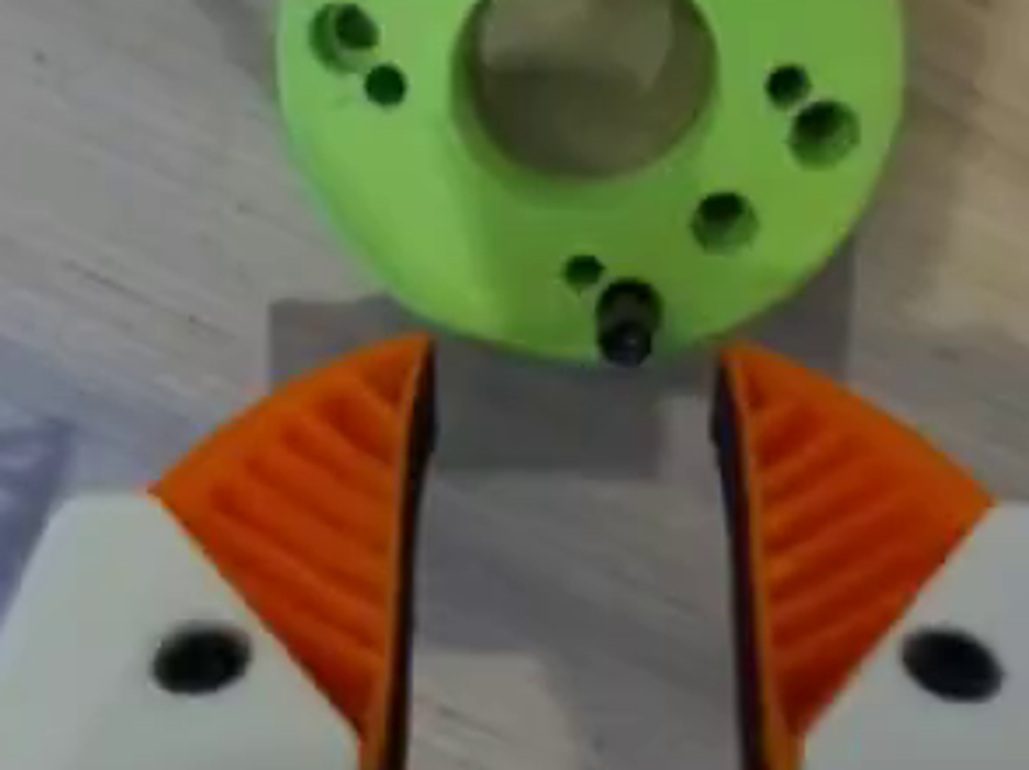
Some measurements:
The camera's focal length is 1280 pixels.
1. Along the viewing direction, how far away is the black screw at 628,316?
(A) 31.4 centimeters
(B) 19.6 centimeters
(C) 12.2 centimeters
B
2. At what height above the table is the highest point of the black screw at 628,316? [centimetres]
1.7 centimeters
